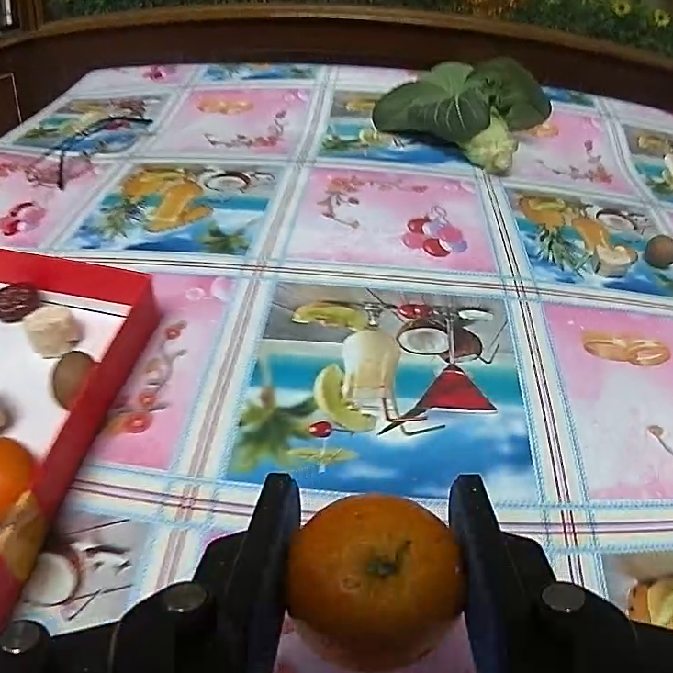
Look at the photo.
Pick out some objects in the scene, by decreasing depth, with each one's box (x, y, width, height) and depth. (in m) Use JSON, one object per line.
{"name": "green leafy vegetable", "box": [372, 58, 179, 116], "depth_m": 0.412}
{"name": "black eyeglasses", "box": [28, 110, 124, 81], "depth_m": 0.396}
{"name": "beige mushroom piece", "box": [22, 304, 60, 55], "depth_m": 0.234}

